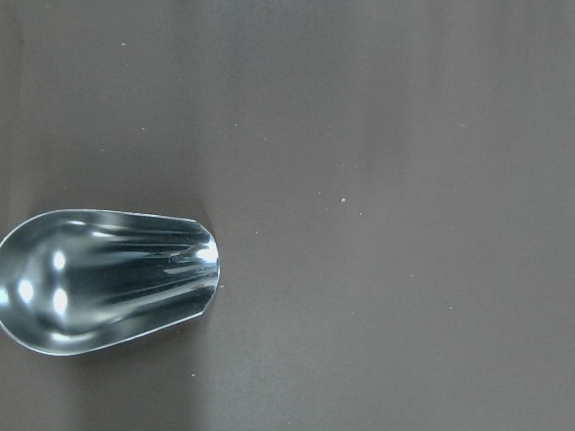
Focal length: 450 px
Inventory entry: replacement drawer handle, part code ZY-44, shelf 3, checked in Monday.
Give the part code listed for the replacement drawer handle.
ZY-44
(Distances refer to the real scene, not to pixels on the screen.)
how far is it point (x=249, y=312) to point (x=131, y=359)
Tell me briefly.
~96 mm
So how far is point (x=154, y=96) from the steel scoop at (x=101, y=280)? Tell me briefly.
Close to 140 mm.
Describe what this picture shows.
A shiny metal scoop lies at the left side of a plain, dark greyish-brown surface with a few tiny specks on it.
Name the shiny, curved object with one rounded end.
A metal scoop
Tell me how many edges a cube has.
A cube has twelve edges.
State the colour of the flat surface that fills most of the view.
The surface is a dark greyish brown.
